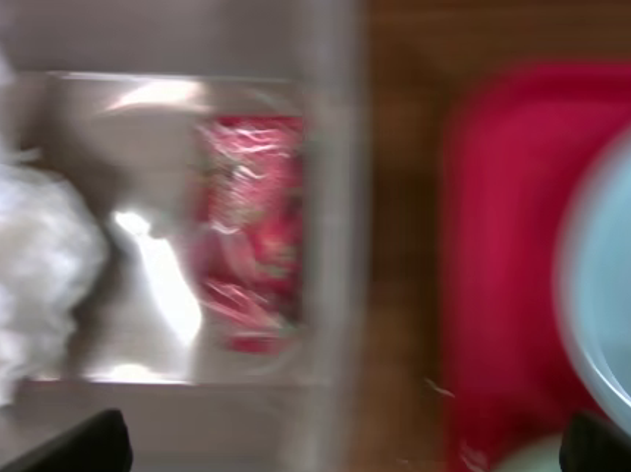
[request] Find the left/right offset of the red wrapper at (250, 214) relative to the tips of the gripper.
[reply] 4 centimeters to the left.
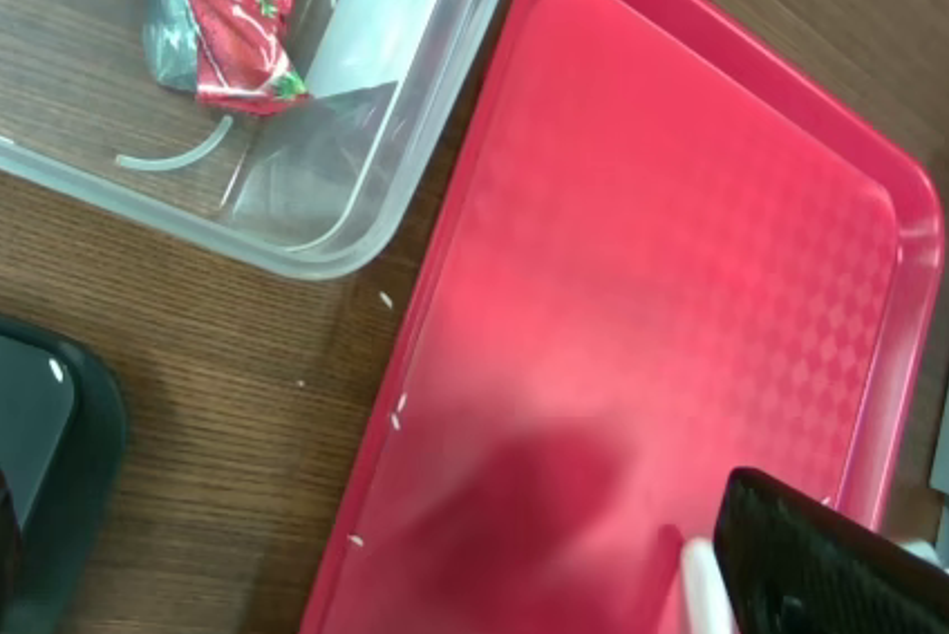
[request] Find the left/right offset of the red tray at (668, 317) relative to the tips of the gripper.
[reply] 13 centimeters to the right.
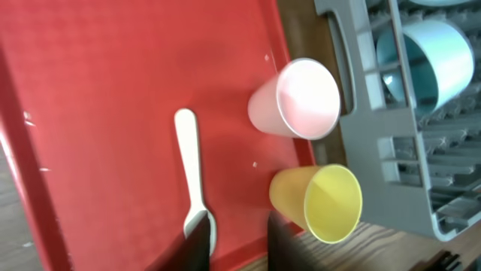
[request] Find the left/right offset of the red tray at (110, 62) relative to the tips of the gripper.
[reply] 13 centimeters to the left.
